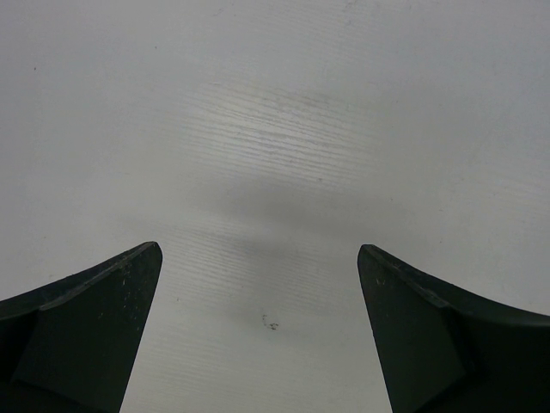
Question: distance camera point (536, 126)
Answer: 10.3 inches

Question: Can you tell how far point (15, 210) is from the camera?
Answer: 11.0 inches

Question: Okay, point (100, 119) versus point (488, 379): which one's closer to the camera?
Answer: Point (488, 379)

